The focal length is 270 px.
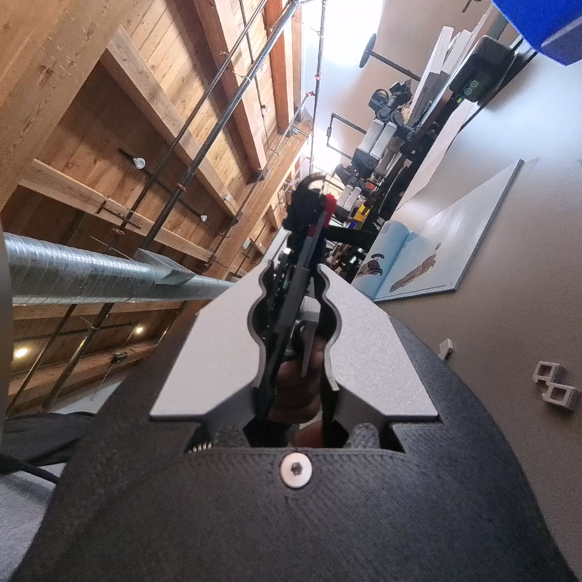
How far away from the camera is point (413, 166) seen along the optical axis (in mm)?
1294

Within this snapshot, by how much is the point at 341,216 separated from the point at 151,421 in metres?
1.930

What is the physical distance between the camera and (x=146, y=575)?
0.130 feet

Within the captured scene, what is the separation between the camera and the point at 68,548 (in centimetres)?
4.5

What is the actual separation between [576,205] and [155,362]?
8.28 inches

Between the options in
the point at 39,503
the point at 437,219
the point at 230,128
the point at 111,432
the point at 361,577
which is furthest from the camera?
the point at 230,128

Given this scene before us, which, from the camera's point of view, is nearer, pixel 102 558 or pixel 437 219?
pixel 102 558

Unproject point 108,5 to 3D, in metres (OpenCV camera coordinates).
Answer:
(-1.072, -1.686, 1.570)

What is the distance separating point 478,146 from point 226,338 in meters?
0.415

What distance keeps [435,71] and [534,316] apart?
1.670 metres

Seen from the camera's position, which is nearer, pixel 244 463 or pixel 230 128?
pixel 244 463

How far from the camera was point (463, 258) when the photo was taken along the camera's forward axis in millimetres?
215

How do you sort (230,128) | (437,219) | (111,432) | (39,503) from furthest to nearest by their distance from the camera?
(230,128)
(437,219)
(39,503)
(111,432)

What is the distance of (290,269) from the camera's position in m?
0.140

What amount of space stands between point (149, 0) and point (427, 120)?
2959 mm

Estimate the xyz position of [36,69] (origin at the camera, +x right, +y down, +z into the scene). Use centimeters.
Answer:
(-136.9, -119.7, 145.1)

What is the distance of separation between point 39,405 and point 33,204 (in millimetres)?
3030

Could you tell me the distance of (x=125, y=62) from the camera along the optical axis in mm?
2194

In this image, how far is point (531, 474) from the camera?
9.3 centimetres

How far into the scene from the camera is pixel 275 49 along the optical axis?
4215 mm

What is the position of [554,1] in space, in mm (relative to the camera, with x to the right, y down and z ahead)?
(162, -178, 156)

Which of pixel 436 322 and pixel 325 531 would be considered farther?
pixel 436 322

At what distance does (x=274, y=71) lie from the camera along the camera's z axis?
15.269ft
